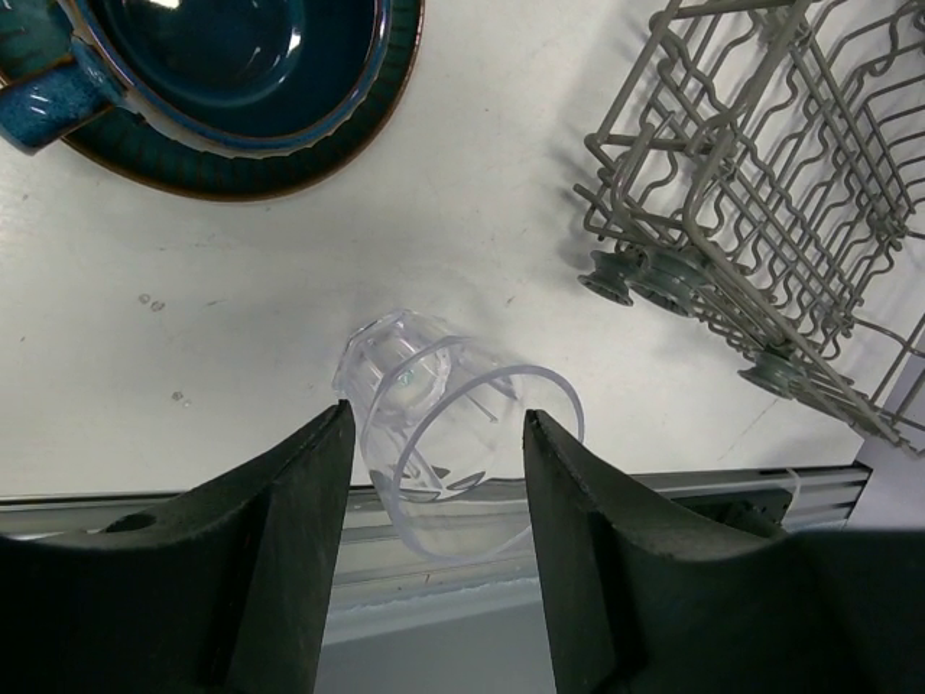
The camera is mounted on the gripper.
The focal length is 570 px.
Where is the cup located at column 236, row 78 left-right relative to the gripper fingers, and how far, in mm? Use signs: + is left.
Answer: 71
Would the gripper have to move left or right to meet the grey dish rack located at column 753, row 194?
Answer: right
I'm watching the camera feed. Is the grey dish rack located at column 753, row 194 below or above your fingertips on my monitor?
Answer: above
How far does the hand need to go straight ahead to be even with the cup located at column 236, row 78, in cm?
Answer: 10.9
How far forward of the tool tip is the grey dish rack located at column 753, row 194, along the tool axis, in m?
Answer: 0.217
